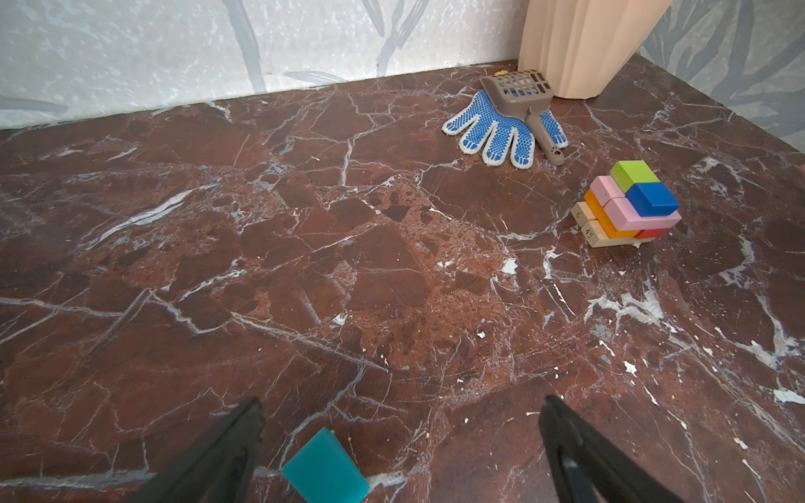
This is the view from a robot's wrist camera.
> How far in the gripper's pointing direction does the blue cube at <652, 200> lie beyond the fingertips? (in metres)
0.193 metres.
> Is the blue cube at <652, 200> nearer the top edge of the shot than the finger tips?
Yes.
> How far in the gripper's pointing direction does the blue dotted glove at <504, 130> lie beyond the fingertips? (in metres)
0.367 metres.
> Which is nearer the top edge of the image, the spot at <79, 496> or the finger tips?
The finger tips.
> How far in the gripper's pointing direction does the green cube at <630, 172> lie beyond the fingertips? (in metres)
0.226 metres.
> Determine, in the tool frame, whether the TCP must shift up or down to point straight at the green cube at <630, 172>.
Up.
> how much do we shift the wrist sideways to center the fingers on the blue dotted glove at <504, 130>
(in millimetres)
Right 152 millimetres.
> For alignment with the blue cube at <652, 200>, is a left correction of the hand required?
No.
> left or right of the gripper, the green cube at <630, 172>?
Right.
